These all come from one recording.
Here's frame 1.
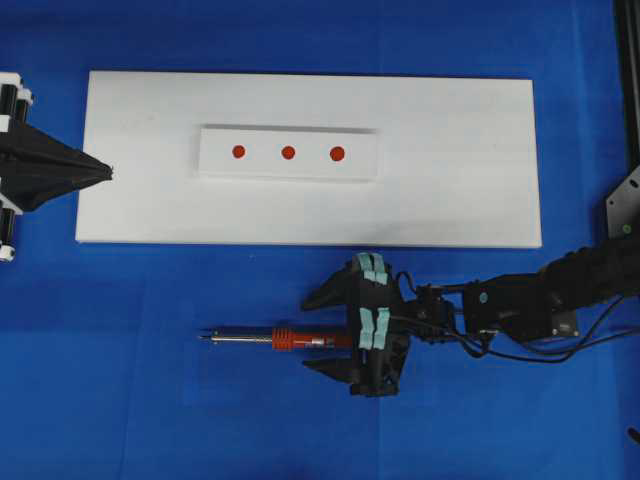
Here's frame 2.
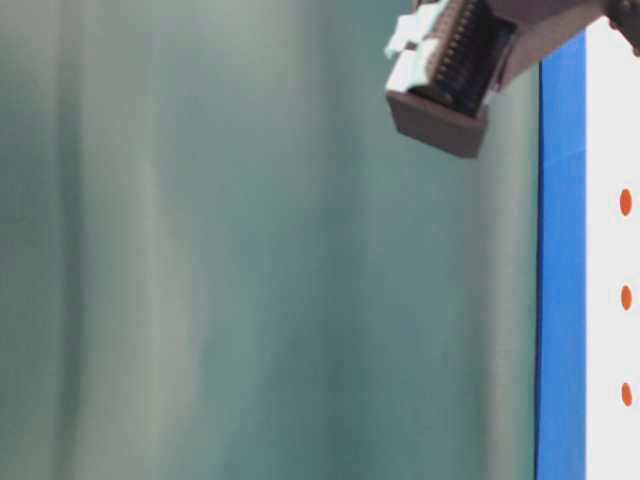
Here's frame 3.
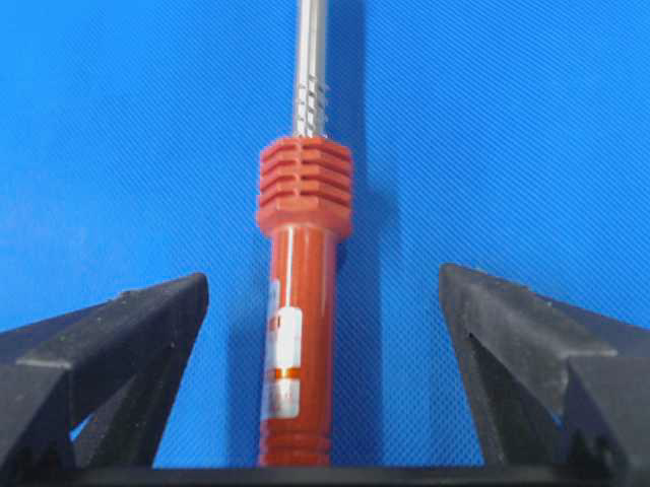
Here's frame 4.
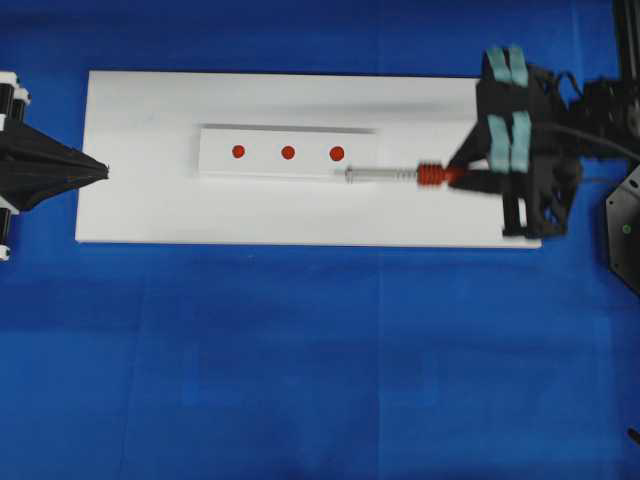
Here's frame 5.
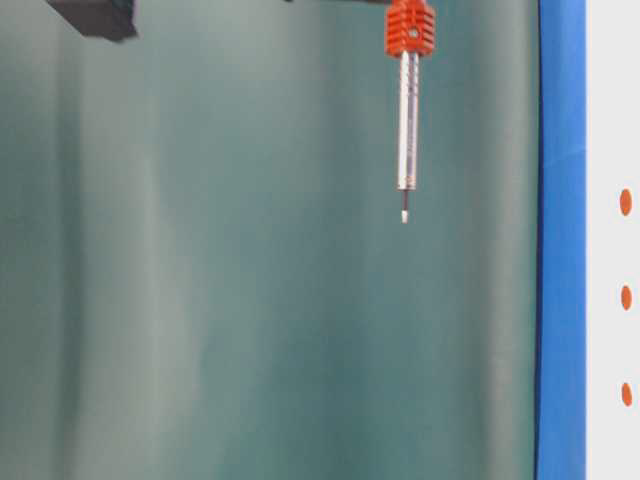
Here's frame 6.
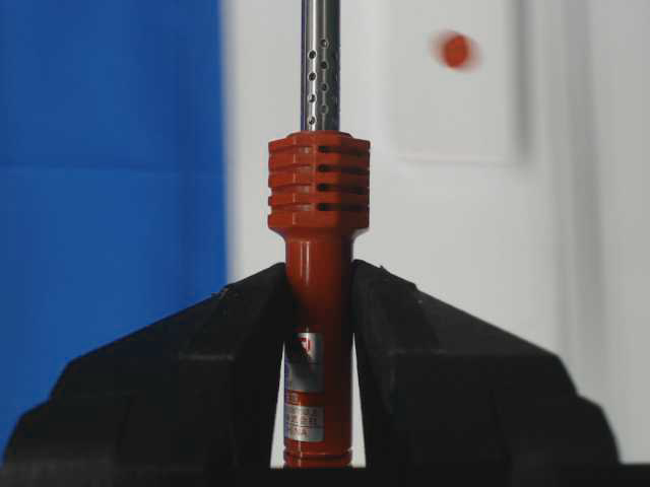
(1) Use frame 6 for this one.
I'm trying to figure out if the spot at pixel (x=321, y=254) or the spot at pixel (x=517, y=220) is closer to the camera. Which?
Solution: the spot at pixel (x=321, y=254)
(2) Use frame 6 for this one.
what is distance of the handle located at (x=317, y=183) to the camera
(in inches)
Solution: 5.8 inches
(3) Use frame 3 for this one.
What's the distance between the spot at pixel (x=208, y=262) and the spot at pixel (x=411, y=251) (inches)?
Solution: 1.8 inches
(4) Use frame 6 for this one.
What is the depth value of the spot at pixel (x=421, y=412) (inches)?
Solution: 2.9 inches
